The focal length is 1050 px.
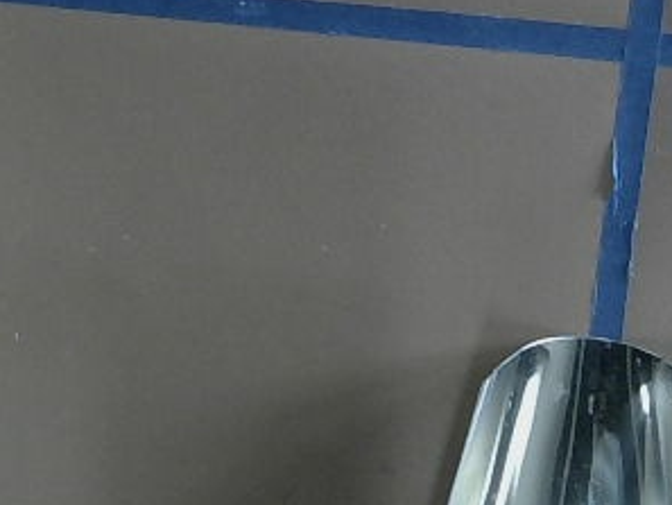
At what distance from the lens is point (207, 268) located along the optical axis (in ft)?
1.092

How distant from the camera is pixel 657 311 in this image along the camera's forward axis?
315 mm

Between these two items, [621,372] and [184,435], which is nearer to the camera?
[621,372]

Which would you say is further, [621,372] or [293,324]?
[293,324]

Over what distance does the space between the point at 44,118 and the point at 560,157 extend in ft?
0.534

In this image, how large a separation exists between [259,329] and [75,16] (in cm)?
11.4

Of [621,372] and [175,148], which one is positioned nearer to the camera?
[621,372]

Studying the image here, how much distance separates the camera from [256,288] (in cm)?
33.1

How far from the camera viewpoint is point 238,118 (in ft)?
1.082

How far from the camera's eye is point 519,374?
1.027 ft

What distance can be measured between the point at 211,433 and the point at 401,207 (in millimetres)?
94

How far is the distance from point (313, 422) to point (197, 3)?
0.446ft

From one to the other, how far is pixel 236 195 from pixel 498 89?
0.088m

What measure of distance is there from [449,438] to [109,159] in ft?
0.454

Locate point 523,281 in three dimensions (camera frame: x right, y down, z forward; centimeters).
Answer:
(5.8, 0.9, 32.0)

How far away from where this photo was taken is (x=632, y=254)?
0.315m

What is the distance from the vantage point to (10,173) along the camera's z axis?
0.340 metres

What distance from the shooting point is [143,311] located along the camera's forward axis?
1.103 feet

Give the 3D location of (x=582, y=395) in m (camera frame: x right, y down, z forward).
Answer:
(0.074, 0.043, 0.308)

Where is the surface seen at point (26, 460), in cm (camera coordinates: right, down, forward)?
(-10.0, 6.7, 34.3)

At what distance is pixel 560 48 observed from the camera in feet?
1.036
